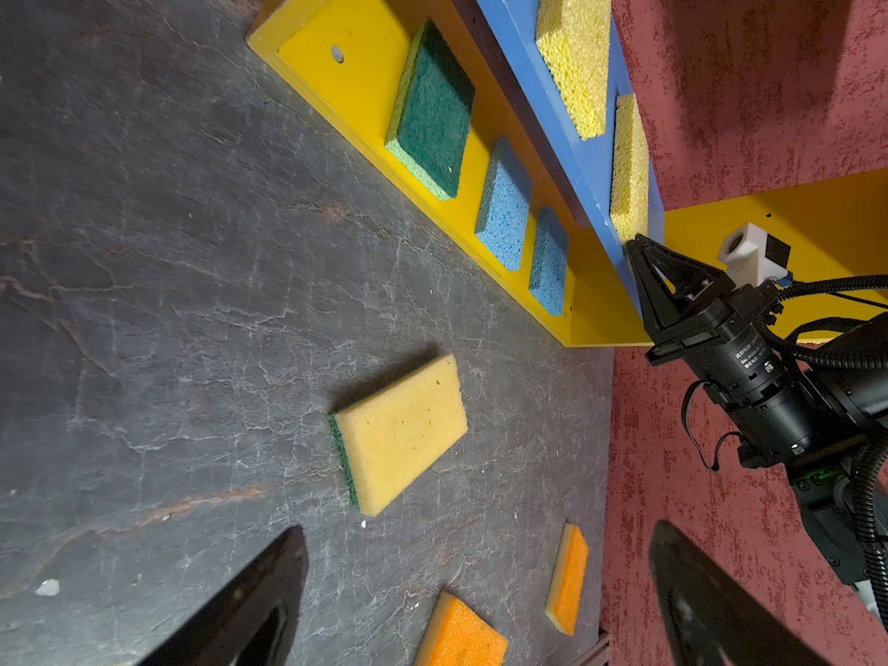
Comparing closeness to the camera, which of these claims is accurate: the yellow-faced sponge located at <629, 209> is nearer or the yellow sponge located at <566, 59> is nearer?
Answer: The yellow sponge is nearer.
If the camera's view of one object were obstructed by the other after lining them up, which would be getting obstructed, the yellow-faced sponge located at <629, 209> or the yellow sponge located at <566, 59>?
Answer: The yellow-faced sponge.
